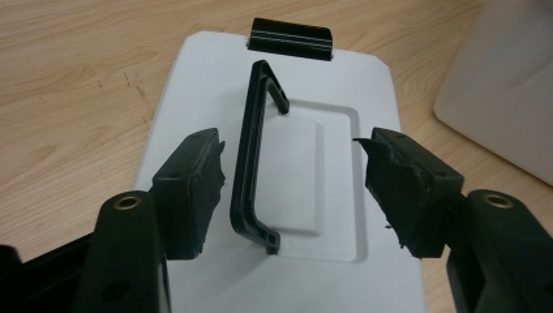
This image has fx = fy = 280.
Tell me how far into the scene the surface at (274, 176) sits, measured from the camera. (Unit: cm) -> 18.6 cm
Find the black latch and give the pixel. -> (291, 38)
